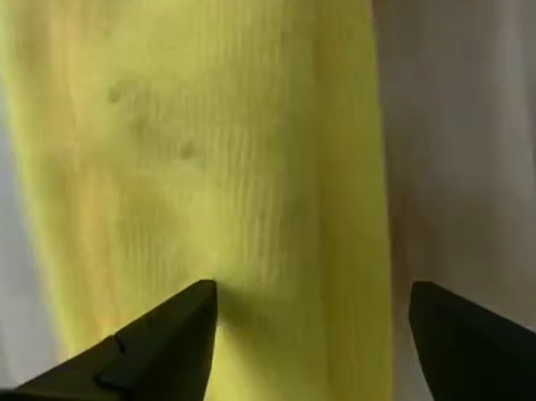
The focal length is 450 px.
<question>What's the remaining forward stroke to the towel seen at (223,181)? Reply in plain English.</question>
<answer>For the fingertips to be even with the towel seen at (223,181), the arm must advance 1.1 centimetres.</answer>
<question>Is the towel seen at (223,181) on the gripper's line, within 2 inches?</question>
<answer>yes</answer>
